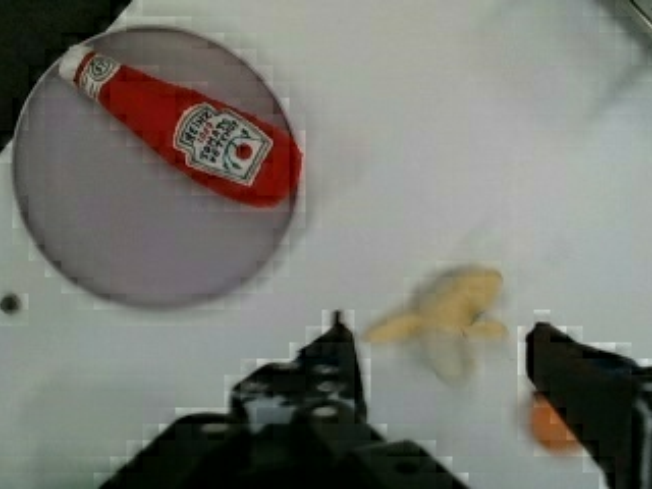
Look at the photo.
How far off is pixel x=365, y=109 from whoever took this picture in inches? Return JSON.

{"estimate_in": 22.4}

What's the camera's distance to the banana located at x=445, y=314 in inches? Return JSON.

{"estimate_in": 22.3}

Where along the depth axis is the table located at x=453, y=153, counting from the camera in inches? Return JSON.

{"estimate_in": 22.4}

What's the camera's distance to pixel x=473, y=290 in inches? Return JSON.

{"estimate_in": 22.4}

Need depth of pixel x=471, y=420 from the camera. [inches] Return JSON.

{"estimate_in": 22.3}

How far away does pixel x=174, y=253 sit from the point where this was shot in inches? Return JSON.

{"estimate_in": 21.5}

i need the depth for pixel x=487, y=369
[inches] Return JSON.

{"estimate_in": 22.3}

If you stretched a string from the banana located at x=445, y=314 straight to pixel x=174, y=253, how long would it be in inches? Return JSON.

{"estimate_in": 9.7}

